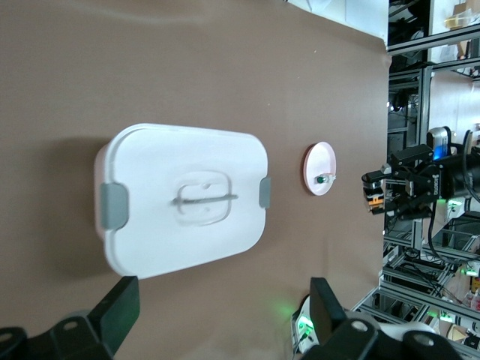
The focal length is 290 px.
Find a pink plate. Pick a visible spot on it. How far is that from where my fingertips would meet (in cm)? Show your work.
Where the fingertips would meet: pixel (224, 293), depth ≈ 16.4 cm
Pink plate: pixel (315, 159), depth ≈ 98.0 cm
Ahead = object depth − fingertip depth = 98.0 − 16.4 = 81.6 cm
Right of the fingertips ≈ 25.6 cm
Down from the fingertips ≈ -14.3 cm
Total distance = √(ahead² + right² + down²) = √(81.6² + 25.6² + (-14.3)²) = 86.7 cm
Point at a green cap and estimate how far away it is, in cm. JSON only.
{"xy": [322, 179], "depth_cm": 101.1}
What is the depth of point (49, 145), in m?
0.475
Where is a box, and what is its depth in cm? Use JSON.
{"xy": [181, 198], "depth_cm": 47.7}
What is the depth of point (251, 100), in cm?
77.5
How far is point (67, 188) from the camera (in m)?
0.499
